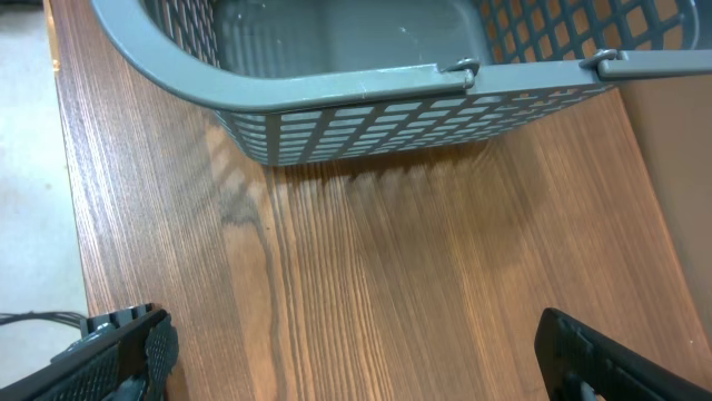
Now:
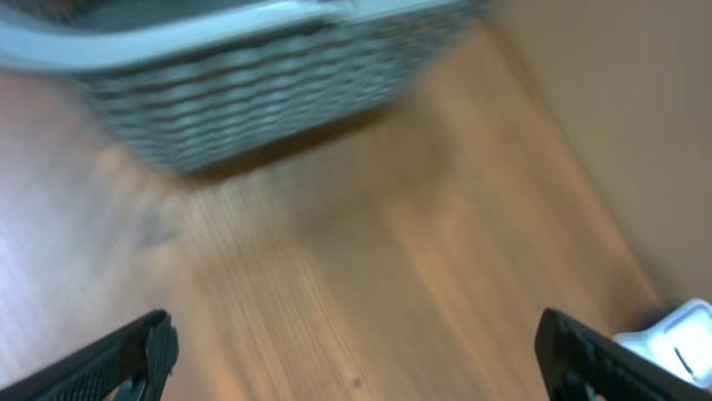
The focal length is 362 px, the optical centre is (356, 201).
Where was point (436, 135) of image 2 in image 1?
[525, 183]
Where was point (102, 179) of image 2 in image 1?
[206, 153]
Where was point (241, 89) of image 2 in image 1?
[354, 124]
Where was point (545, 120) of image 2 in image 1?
[651, 195]
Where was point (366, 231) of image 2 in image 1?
[427, 263]
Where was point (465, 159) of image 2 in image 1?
[548, 216]
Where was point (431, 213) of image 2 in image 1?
[496, 262]
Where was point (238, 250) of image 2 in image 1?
[304, 248]
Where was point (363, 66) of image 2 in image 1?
[474, 118]
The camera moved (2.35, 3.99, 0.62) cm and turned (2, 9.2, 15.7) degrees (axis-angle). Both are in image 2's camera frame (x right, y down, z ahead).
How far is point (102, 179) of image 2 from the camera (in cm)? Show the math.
Same point in image 1: (206, 153)
Lens distortion: small
With the camera's turn undone = (206, 153) rotated by (-2, -9.2, -15.7) degrees = (127, 216)
Parallax in y = 216 − 179 = 37 px
Pixels from centre = 216 − 201 = 15 px
Depth = (focal length × move down − pixels from centre × move ahead) / parallax = (362 × 3.99 − 15 × 0.62) / 37 = (1444.38 − 9.3) / 37 = 1435.08 / 37 = 38.8 cm
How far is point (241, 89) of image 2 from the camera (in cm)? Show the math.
Same point in image 1: (354, 124)
Lens distortion: small
With the camera's turn undone = (354, 124) rotated by (-2, -9.2, -15.7) degrees = (277, 147)
Parallax in y = 147 − 89 = 58 px
Pixels from centre = 147 − 201 = -54 px
Depth = (focal length × move down − pixels from centre × move ahead) / parallax = (362 × 3.99 − (-54) × 0.62) / 58 = (1444.38 − (-33.48)) / 58 = 1477.86 / 58 = 25.5 cm
